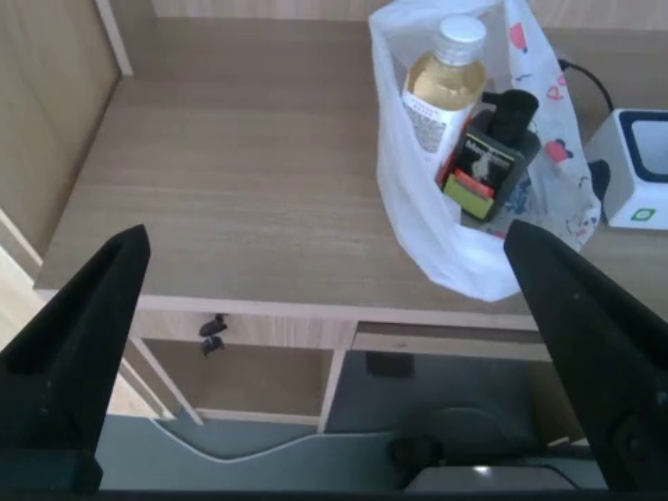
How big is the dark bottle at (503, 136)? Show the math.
Actual size ≈ 12.8 cm
Edge pixels: (466, 210), (527, 91)
Apparent size = √((527 - 466)² + (210 - 91)²) = 134 px
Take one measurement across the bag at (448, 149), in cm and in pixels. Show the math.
Actual size ≈ 20.6 cm
Edge pixels: (377, 169), (574, 115)
Apparent size = √((574 - 377)² + (169 - 115)²) = 204 px
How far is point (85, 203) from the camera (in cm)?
49.0
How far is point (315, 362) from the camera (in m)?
1.000
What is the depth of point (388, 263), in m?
0.445
